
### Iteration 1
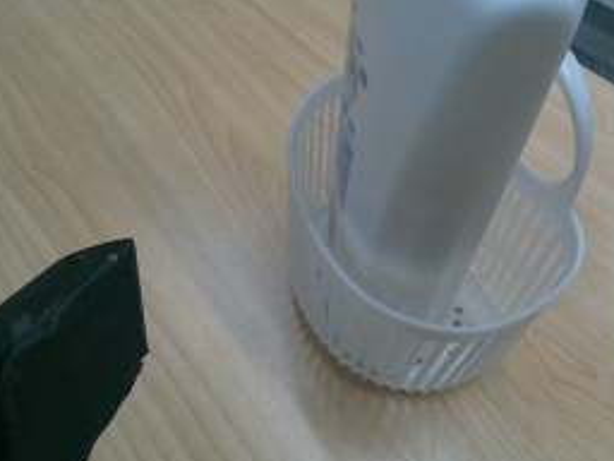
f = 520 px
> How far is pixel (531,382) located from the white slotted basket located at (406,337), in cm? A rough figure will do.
11
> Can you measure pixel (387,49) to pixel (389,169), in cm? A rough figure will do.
3
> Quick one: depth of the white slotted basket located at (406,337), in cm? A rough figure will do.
18

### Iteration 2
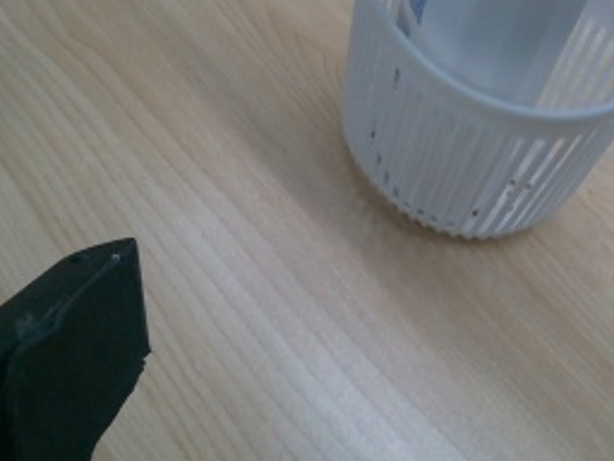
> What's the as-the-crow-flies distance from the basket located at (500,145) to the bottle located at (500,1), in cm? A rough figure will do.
5
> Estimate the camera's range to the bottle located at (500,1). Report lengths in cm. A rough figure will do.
15
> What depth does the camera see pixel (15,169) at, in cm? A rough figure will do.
26
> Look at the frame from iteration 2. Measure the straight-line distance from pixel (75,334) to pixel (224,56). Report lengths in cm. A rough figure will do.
27
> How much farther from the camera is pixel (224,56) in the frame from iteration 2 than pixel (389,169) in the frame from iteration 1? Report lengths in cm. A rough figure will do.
16
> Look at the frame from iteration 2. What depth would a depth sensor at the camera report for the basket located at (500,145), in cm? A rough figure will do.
18
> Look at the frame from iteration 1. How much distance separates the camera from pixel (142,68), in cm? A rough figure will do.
39
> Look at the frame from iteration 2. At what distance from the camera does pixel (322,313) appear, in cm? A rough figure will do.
22
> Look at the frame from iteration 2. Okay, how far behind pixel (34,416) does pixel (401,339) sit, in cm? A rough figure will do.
15
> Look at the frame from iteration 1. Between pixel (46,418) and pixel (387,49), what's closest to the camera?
pixel (46,418)
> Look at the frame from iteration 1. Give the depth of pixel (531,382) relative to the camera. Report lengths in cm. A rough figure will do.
25
